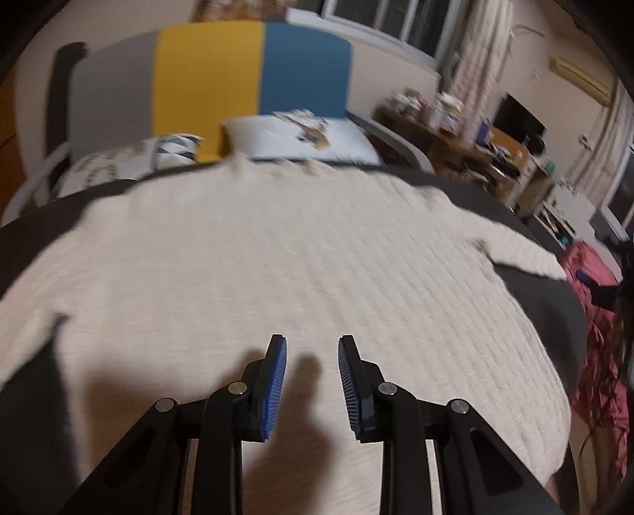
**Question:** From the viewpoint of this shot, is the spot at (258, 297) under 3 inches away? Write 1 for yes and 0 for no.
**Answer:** 0

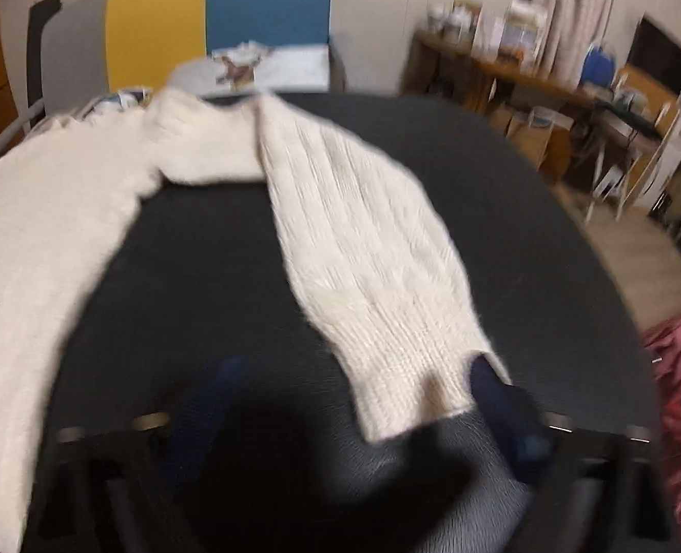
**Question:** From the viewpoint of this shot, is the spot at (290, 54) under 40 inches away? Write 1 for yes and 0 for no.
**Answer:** 1

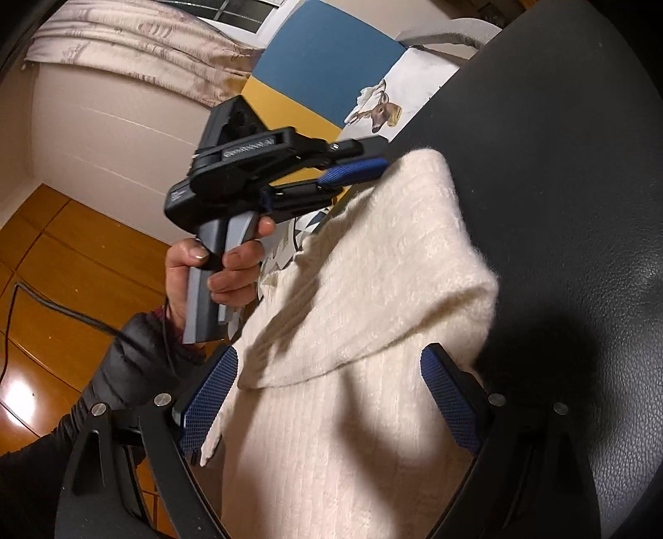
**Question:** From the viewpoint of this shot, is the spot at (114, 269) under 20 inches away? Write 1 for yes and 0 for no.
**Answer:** 0

